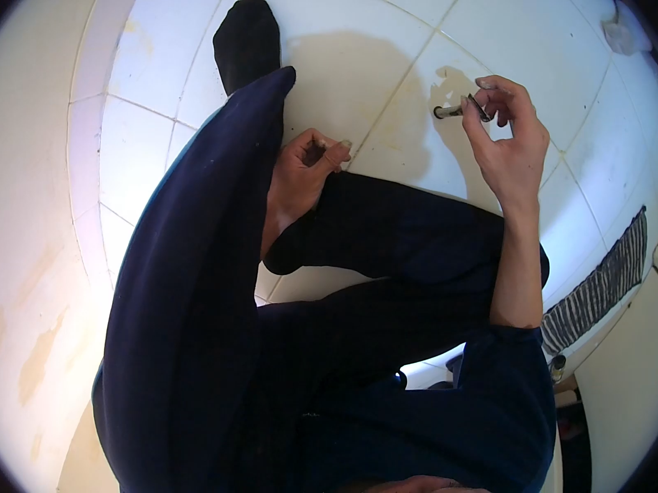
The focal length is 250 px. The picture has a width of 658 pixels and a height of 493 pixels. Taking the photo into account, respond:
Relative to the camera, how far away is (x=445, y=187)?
0.343m

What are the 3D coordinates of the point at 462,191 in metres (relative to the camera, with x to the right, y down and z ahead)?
(0.207, -0.084, 0.344)

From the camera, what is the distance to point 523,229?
0.202m

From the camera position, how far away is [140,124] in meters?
0.328

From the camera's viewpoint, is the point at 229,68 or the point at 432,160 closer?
the point at 229,68

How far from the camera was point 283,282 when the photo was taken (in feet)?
1.669

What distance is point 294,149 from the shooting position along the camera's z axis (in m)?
0.275

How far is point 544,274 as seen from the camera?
305 millimetres

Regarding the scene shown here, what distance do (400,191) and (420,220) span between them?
5.1cm

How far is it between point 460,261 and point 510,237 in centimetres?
11.8

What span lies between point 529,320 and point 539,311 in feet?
0.074

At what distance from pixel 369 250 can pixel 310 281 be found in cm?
17.4

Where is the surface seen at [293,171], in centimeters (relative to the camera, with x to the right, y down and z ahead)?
(-4.0, -8.4, 27.1)

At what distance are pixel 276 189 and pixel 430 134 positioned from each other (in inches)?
8.70

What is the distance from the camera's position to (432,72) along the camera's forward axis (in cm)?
25.1

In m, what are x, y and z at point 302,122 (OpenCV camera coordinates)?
(-0.036, -0.173, 0.320)

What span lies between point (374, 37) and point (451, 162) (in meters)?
0.205

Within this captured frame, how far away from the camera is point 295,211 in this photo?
0.944 ft

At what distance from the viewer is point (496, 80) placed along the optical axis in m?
0.146
